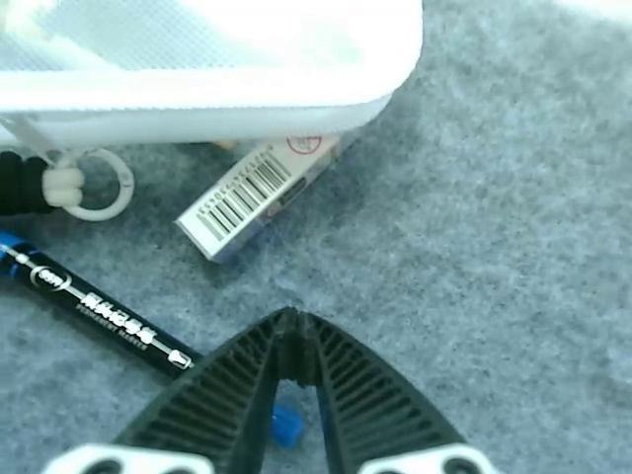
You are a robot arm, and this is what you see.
Please report the distance between the lens and the black marker. Give it in cm. Number only.
12.7

Looking at this picture, how long is the barcoded box (cm)? Number only.
4.5

How far into the scene is the barcoded box, counting from the camera (cm)? Number only.
12.5

how wide is the barcoded box, more than 4 cm? Write 1 for yes and 0 for no.
0

